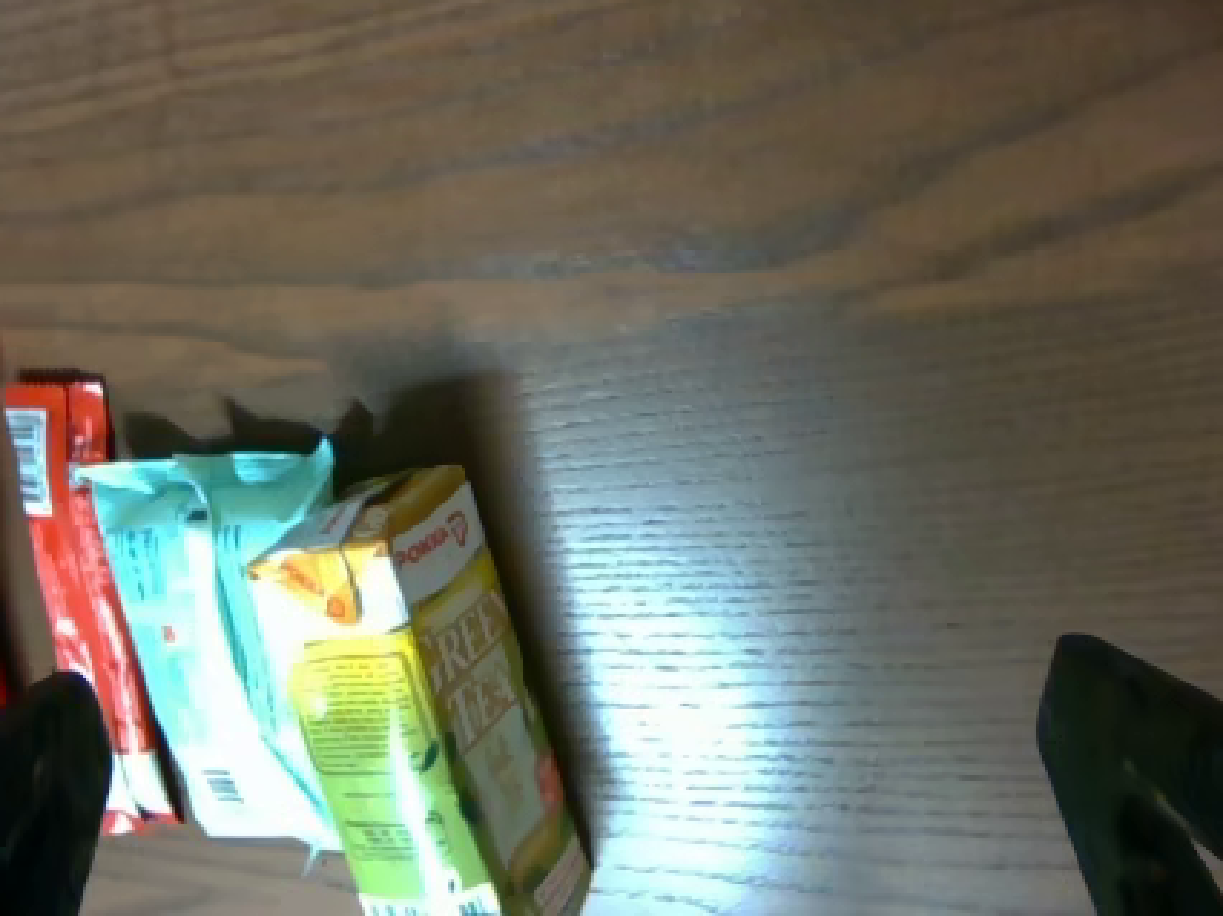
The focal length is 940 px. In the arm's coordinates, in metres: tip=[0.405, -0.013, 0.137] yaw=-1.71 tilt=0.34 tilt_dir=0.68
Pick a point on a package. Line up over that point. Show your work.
Package: pixel (426, 733)
Going straight down, the gripper lands at: (699, 423)
Offset right in the image ≈ -0.055 m
Offset up in the image ≈ -0.064 m
Image right, in the arm's axes = (cos(yaw), sin(yaw)) = (cos(-1.71), sin(-1.71)) = (-0.139, -0.990)
Image up, in the arm's axes = (-sin(yaw), cos(yaw)) = (0.990, -0.139)
Move = offset right · image right + offset up · image up = -0.055 · (-0.139, -0.990) + (-0.064) · (0.990, -0.139) = (-0.056, 0.063) m
New position = tip + move = (0.405, -0.013) + (-0.056, 0.063) = (0.349, 0.050) m
Distance to move = √((-0.056)² + 0.063²) = 0.084 m
Already lined up (within 0.02 m)? 0.084 ≥ 0.02, so no
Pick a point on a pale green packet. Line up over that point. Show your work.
Pale green packet: pixel (196, 512)
Going straight down, the gripper lands at: (699, 423)
Offset right in the image ≈ -0.132 m
Offset up in the image ≈ -0.029 m
Image right, in the arm's axes = (cos(yaw), sin(yaw)) = (cos(-1.71), sin(-1.71)) = (-0.139, -0.990)
Image up, in the arm's axes = (-sin(yaw), cos(yaw)) = (0.990, -0.139)
Move = offset right · image right + offset up · image up = -0.132 · (-0.139, -0.990) + (-0.029) · (0.990, -0.139) = (-0.010, 0.135) m
New position = tip + move = (0.405, -0.013) + (-0.010, 0.135) = (0.395, 0.122) m
Distance to move = √((-0.010)² + 0.135²) = 0.135 m
Already lined up (within 0.02 m)? 0.135 ≥ 0.02, so no
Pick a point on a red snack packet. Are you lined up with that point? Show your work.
Red snack packet: pixel (55, 414)
Going straight down, the gripper lands at: (699, 423)
Offset right in the image ≈ -0.193 m
Offset up in the image ≈ -0.009 m
Image right, in the arm's axes = (cos(yaw), sin(yaw)) = (cos(-1.71), sin(-1.71)) = (-0.139, -0.990)
Image up, in the arm's axes = (-sin(yaw), cos(yaw)) = (0.990, -0.139)
Move = offset right · image right + offset up · image up = -0.193 · (-0.139, -0.990) + (-0.009) · (0.990, -0.139) = (0.018, 0.192) m
New position = tip + move = (0.405, -0.013) + (0.018, 0.192) = (0.423, 0.179) m
Distance to move = √(0.018² + 0.192²) = 0.193 m
Lined up (within 0.02 m)? 0.193 ≥ 0.02, so no
